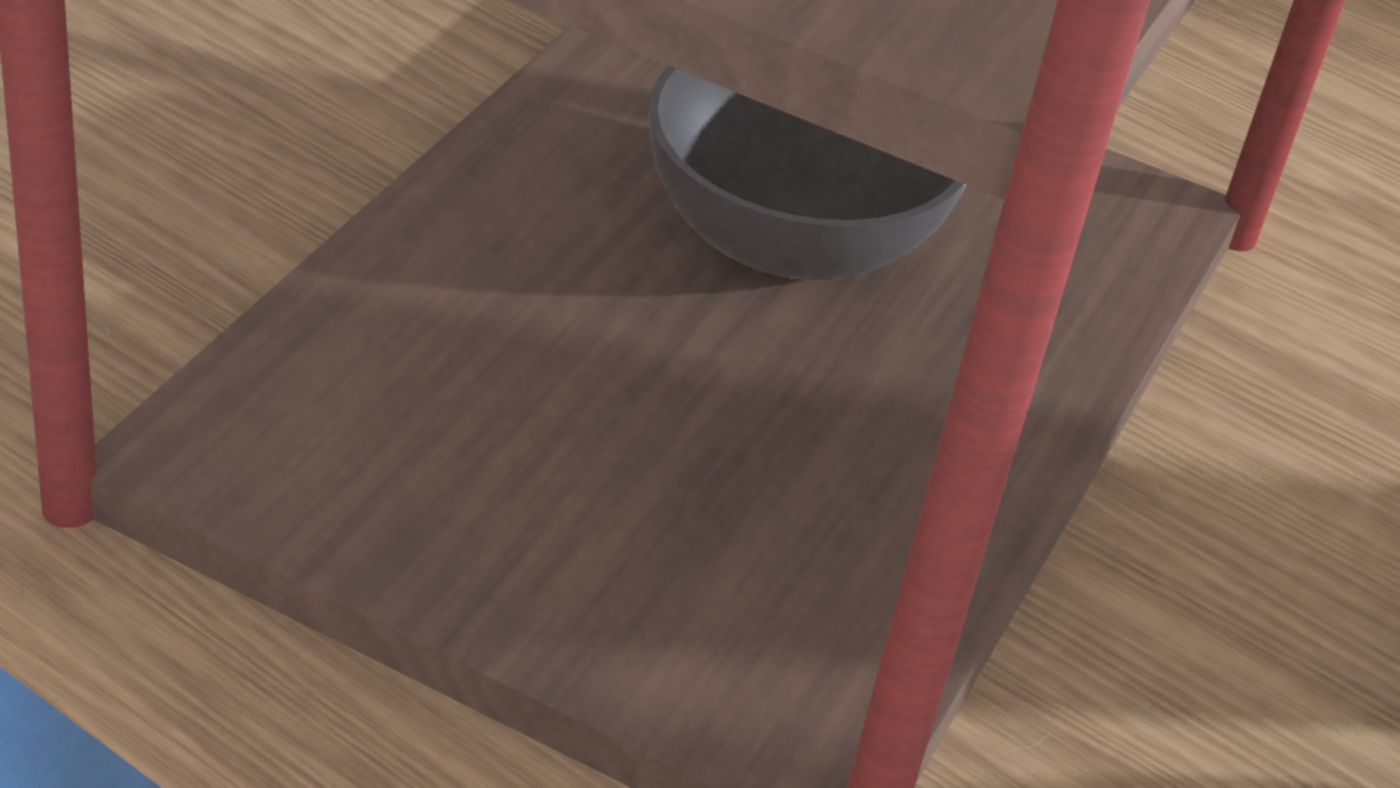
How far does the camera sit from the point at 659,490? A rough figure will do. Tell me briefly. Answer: 0.67 metres or so.
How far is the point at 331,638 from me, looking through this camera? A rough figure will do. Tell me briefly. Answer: It's 0.64 metres away.
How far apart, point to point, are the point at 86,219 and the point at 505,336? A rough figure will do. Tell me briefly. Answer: roughly 0.15 metres
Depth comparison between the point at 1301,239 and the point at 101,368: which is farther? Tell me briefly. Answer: It would be the point at 1301,239.
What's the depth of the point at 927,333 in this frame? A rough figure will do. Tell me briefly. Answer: Approximately 0.74 metres.
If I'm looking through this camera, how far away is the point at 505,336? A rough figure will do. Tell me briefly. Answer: Approximately 0.72 metres.
